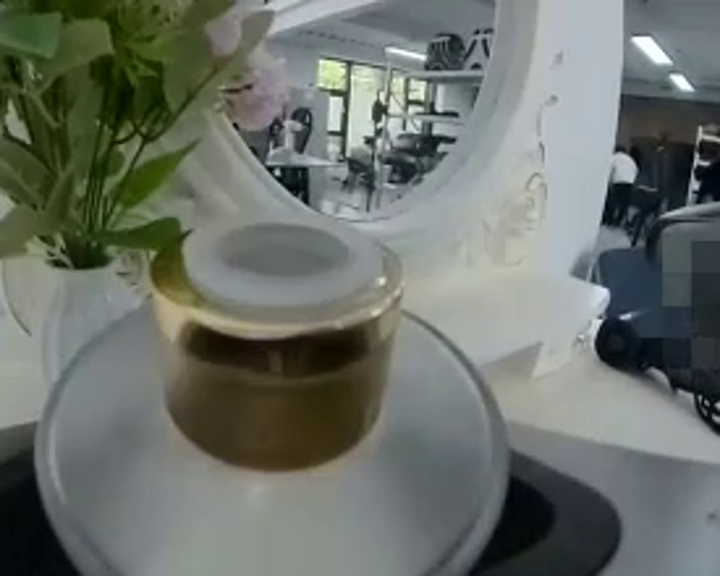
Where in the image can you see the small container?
(273, 459)

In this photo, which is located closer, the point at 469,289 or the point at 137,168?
the point at 137,168

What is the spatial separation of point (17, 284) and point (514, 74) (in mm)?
563

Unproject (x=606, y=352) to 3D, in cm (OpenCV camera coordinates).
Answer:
(35.9, 9.8, 56.3)

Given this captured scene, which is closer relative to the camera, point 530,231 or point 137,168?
point 137,168

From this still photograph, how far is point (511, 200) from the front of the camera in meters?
0.525

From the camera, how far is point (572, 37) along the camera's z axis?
0.501 metres

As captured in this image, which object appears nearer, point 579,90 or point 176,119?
point 176,119

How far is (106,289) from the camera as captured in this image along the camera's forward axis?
0.152m

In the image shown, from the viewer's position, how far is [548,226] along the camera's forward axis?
24.85 inches

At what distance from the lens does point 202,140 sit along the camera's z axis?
22.7 centimetres

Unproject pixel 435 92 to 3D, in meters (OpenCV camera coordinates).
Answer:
(0.837, -1.940, 3.781)

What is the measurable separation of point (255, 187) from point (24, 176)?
17.7cm

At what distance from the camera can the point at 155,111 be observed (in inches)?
6.06

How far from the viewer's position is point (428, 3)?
3329 mm

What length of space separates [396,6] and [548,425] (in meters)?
4.221

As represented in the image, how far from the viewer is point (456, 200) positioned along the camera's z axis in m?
0.450

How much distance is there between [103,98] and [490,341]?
396 millimetres
